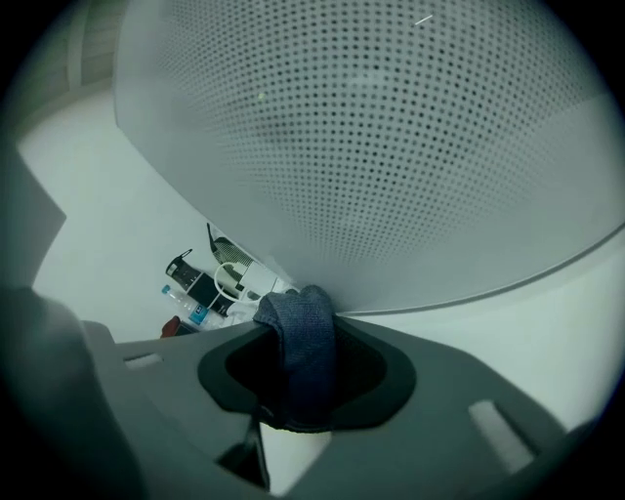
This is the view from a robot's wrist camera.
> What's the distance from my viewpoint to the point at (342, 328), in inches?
3.1 inches
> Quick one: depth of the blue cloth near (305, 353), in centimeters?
7.6 centimeters
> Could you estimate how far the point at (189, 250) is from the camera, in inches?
17.5 inches
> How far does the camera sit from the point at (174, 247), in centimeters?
41.1 centimeters
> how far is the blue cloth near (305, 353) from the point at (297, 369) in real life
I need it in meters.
0.014 meters
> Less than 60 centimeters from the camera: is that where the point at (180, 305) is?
Yes
